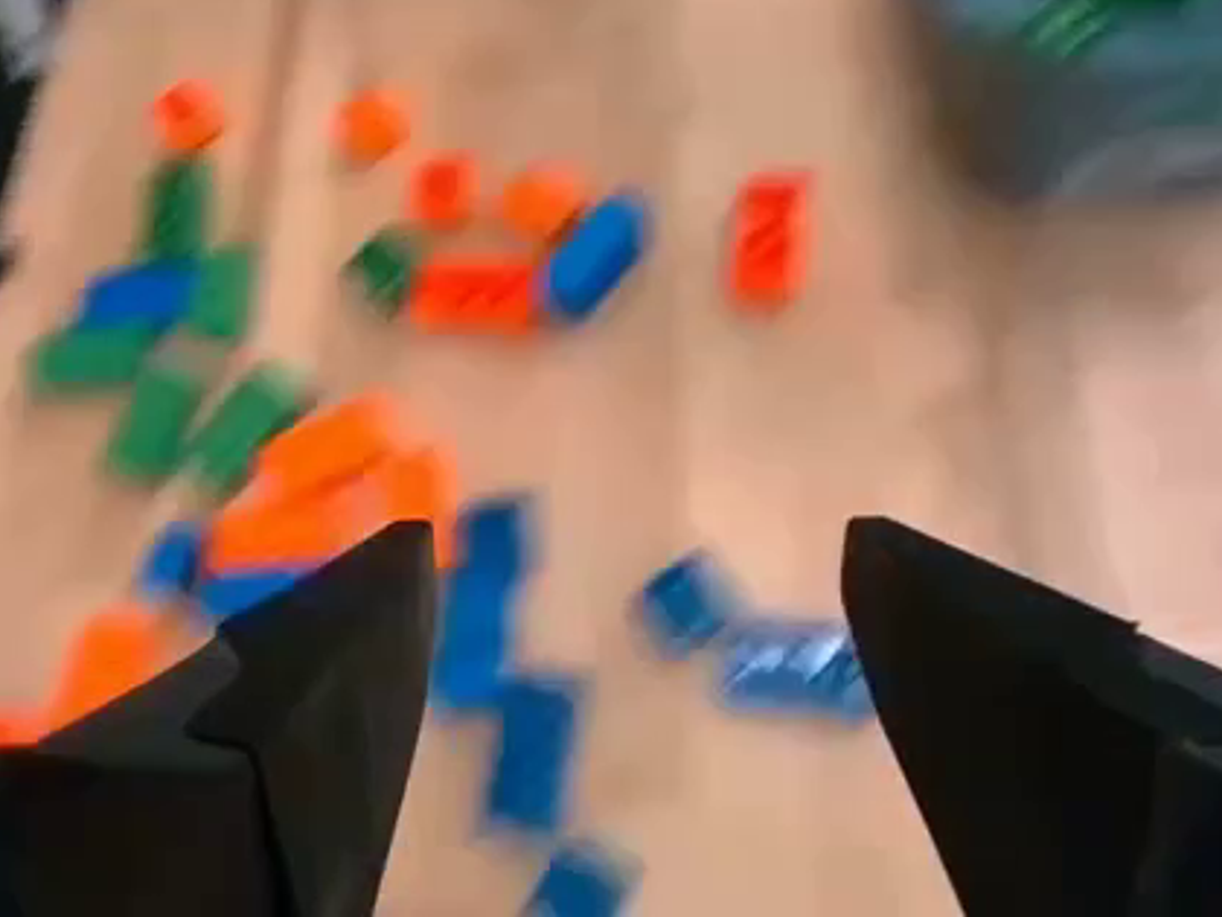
Suppose a pointer is wrongly resting on the orange block at pixel column 475, row 292 instead of the green block at pixel column 164, row 397. To fix it, should it slide right or left in the picture?
Left
To crop this photo so the orange block at pixel column 475, row 292 is cut out but the green block at pixel column 164, row 397 stays in, which side should be trimmed: left or right?
Right
